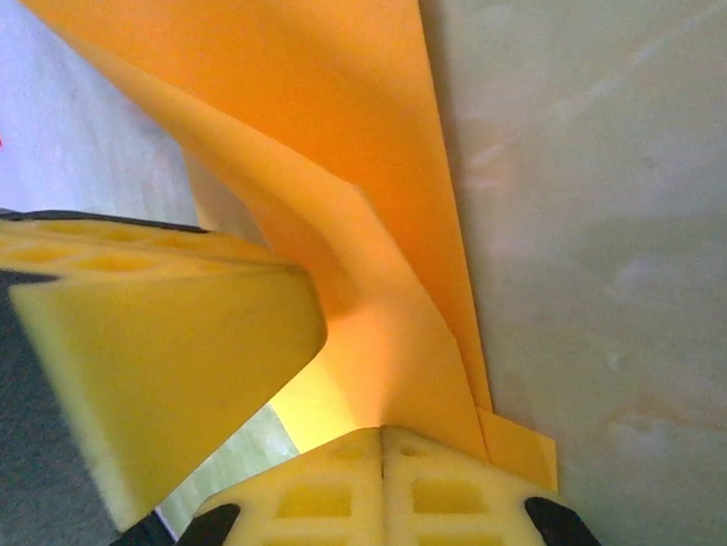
how much further back is the point at (47,118) compared to the point at (383,117)
A) 38.3 cm
B) 20.6 cm
C) 11.1 cm
Answer: B)
Please tell me the depth of the point at (501,231) as seen from the camera.
A) 1.3 cm
B) 13.3 cm
C) 2.9 cm
D) 6.2 cm
Answer: D)
Checking: how far is the point at (43,537) from my camera right now?
A) 1.6 cm
B) 3.1 cm
C) 12.1 cm
D) 6.2 cm
Answer: D)
Give me the depth of the point at (380,525).
A) 11.0 cm
B) 3.2 cm
C) 5.9 cm
D) 1.7 cm
Answer: C)
Give me the range from the camera to the point at (479,426).
A) 4.8 cm
B) 10.9 cm
C) 16.5 cm
D) 7.3 cm
Answer: D)
Let me check the distance from the point at (383,117) to the point at (501,231).
A) 2.4 cm
B) 1.2 cm
Answer: A)
What's the 3D distance the point at (273,520) to the point at (479,426)?
A) 2.2 cm
B) 3.3 cm
Answer: B)
